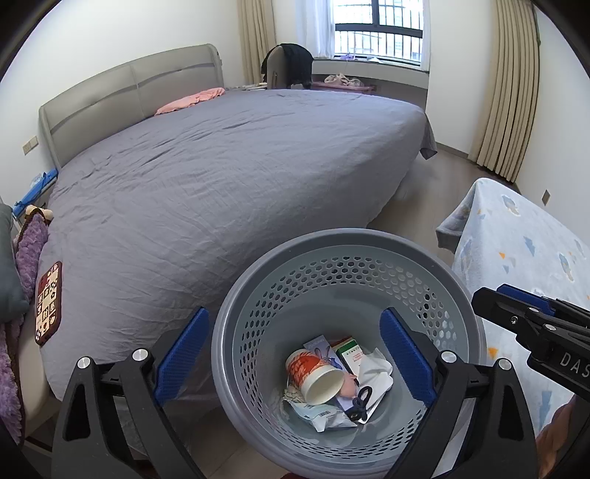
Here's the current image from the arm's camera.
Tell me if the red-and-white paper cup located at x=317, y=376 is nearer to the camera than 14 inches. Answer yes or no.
Yes.
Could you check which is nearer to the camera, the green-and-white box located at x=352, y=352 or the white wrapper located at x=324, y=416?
The white wrapper.
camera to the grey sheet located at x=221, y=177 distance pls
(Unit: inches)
14.2 inches.
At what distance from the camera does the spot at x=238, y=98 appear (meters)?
1.283 meters.
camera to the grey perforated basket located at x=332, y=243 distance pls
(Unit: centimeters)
27.1 centimeters.
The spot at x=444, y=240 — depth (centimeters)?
62.4 centimeters.
